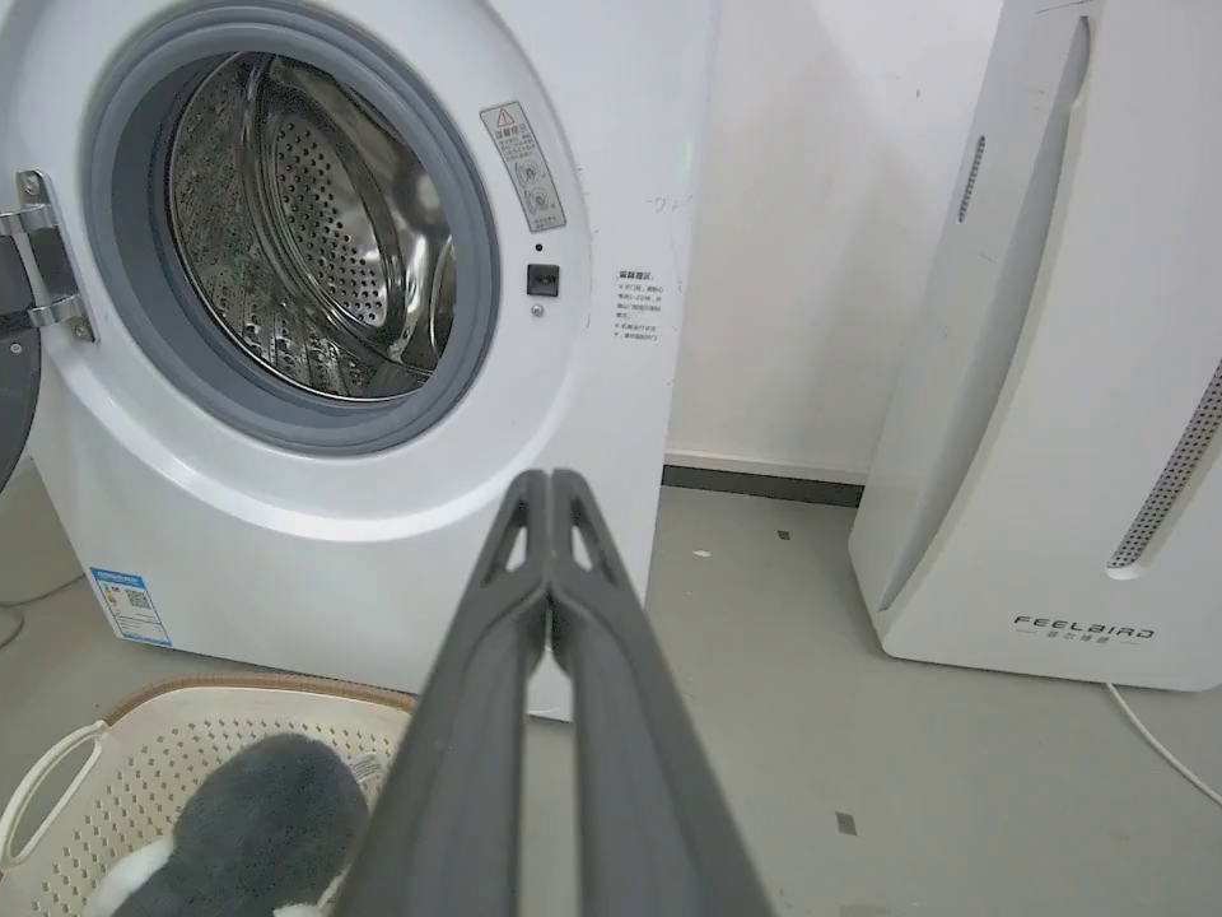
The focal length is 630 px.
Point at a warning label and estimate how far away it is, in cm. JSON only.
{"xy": [503, 119], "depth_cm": 38.8}
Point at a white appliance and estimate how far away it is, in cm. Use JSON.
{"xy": [1108, 501], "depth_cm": 56.6}
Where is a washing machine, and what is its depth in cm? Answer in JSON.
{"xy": [124, 144], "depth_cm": 45.3}
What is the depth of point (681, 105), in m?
0.35
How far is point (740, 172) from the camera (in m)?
0.81
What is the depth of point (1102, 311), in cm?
48.8
